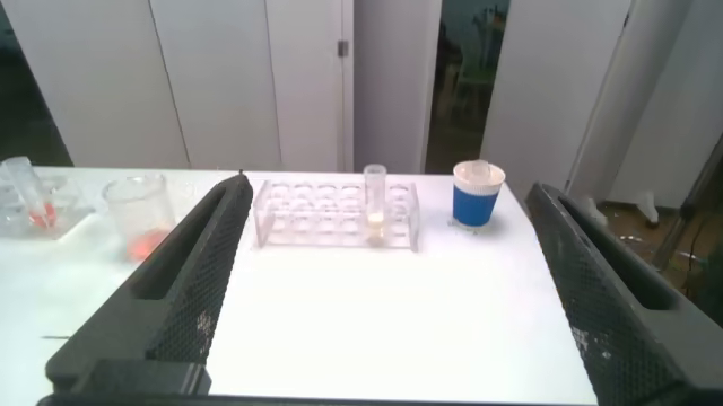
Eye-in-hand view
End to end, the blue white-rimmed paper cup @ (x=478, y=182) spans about 0.103 metres.
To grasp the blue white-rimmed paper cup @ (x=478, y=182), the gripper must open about 0.066 metres.
